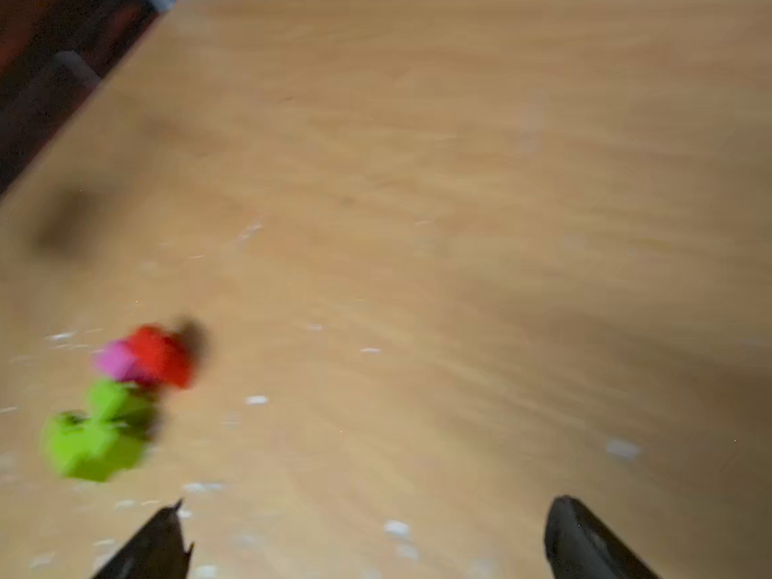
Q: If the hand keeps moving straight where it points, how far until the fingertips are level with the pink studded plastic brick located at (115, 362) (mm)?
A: ~190 millimetres
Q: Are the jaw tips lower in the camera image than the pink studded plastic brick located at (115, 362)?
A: yes
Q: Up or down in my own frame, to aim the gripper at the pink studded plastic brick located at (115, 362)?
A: down
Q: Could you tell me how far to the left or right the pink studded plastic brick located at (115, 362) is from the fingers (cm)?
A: left by 16.8 centimetres
